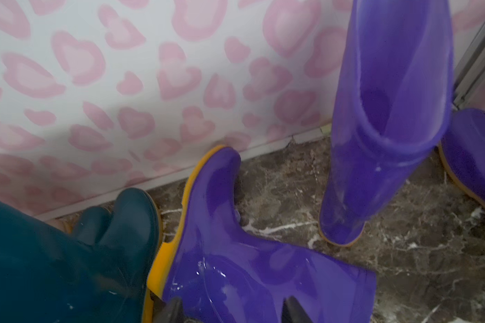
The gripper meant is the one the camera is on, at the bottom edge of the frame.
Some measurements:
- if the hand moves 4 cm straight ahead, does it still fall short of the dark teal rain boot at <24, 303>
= yes
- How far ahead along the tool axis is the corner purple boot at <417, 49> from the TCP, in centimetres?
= 7.0
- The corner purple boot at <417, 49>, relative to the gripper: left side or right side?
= right
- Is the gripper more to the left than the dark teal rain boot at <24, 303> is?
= no
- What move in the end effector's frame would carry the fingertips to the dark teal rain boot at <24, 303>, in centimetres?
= left: 17.5, then down: 8.9, then forward: 6.7
